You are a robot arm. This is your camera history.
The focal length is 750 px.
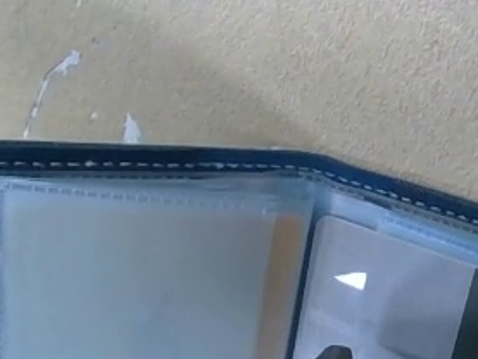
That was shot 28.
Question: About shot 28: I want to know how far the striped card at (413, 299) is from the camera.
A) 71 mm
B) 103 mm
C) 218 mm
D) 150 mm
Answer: D

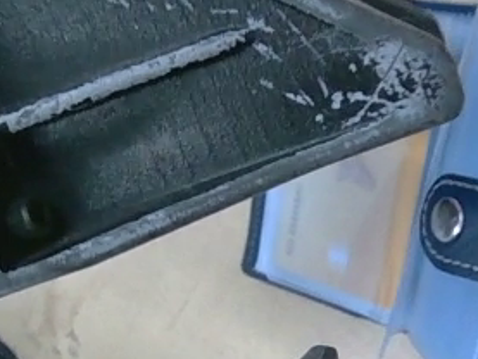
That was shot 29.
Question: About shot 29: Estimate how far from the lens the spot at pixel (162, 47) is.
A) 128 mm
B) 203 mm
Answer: A

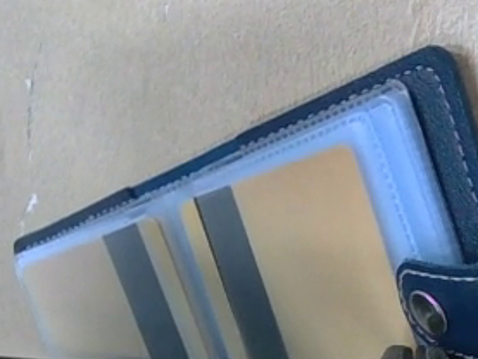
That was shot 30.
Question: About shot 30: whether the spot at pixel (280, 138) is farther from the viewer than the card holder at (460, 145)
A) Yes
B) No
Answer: A

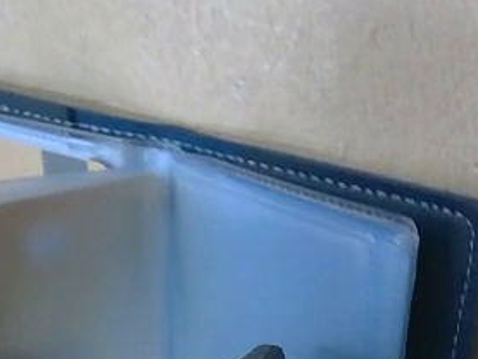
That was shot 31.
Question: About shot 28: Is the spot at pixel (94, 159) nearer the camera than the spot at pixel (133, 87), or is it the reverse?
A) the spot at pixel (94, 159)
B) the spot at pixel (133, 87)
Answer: A

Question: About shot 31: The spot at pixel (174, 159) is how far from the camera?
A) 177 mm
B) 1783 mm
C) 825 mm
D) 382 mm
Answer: A

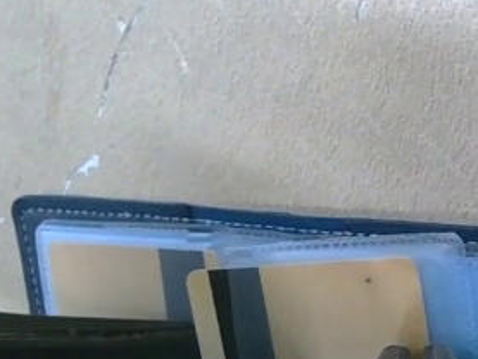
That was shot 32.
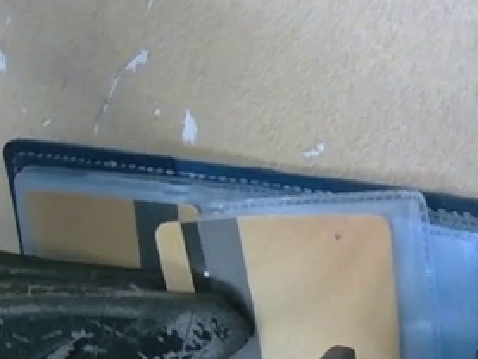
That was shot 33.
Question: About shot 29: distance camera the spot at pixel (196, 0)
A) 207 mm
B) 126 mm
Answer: B

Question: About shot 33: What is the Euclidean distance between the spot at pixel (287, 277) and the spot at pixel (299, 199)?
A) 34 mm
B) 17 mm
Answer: B

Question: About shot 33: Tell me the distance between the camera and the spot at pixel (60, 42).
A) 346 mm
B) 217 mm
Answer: B

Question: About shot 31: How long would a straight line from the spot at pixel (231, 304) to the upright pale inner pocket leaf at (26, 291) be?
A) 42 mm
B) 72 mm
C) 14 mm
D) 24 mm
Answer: A

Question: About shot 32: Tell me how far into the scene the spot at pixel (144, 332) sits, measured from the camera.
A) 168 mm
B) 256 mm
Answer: A

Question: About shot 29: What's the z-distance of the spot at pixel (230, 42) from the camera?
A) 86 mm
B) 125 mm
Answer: B

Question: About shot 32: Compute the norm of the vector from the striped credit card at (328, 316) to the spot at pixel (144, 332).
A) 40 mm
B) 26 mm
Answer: A

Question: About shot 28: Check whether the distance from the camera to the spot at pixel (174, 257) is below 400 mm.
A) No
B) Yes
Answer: B

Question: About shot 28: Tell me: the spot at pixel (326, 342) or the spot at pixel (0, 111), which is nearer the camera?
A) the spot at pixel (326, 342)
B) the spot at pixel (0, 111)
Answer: A

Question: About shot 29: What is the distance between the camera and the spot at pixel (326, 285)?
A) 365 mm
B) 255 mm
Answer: B

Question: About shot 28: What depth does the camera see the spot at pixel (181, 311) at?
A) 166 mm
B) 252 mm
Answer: A

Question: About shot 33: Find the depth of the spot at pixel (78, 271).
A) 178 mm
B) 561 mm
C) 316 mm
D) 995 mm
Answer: A

